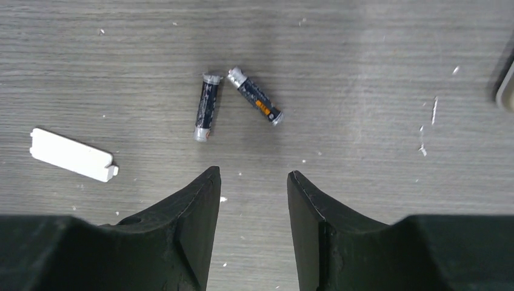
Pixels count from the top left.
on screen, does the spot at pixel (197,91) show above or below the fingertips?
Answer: above
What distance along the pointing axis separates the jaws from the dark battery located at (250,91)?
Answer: 0.041 metres
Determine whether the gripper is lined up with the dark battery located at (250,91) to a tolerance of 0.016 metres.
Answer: no
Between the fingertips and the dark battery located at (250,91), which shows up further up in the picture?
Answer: the dark battery located at (250,91)
